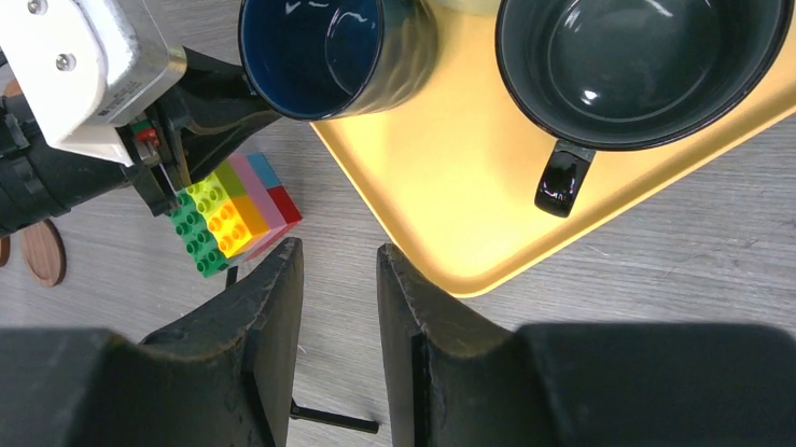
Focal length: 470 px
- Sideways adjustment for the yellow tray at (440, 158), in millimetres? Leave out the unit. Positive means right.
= +62
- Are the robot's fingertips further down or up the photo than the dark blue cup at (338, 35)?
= Down
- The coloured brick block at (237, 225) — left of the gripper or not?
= Yes
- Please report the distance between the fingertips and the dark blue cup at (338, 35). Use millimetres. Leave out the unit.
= 191
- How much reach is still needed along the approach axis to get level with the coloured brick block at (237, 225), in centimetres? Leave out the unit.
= 10.7
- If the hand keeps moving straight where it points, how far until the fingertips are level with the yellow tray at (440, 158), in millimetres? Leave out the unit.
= 125
